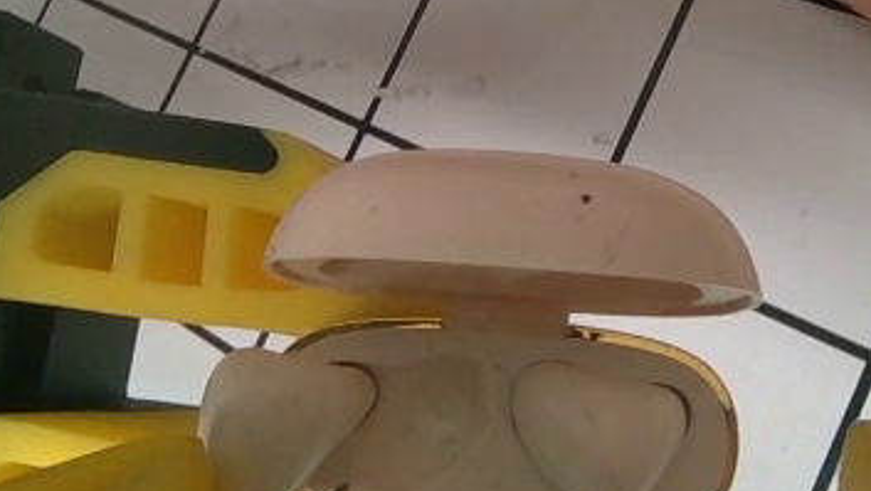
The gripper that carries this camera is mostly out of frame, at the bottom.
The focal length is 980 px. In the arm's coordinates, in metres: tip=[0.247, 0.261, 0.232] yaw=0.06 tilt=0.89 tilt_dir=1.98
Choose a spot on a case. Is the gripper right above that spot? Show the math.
Case: at (687, 393)
Where the gripper would land: (560, 480)
Gap right in the image ≈ 0.012 m
Gap up in the image ≈ 0.008 m
Image right, in the arm's axes = (cos(yaw), sin(yaw)) = (cos(0.06), sin(0.06)) = (0.998, 0.060)
Image up, in the arm's axes = (-sin(yaw), cos(yaw)) = (-0.060, 0.998)
Move = gap right * image right + gap up * image up = 0.012 * (0.998, 0.060) + 0.008 * (-0.060, 0.998) = (0.011, 0.009) m
Goal = tip + move = (0.247, 0.261) + (0.011, 0.009) = (0.258, 0.270) m
Distance to move = sqrt(0.011^2 + 0.009^2) = 0.014 m
Lined up (within 0.02 m)? 0.014 < 0.02, so yes
